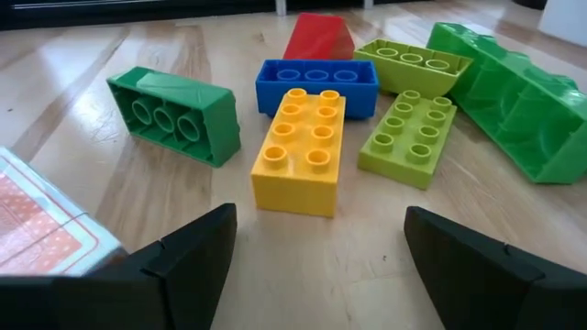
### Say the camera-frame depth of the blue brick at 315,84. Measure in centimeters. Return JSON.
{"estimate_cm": 14.9}

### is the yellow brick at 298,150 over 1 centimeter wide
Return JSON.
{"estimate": true}

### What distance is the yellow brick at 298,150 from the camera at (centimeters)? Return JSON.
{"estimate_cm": 11.5}

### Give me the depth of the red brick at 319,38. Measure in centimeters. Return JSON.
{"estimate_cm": 19.0}

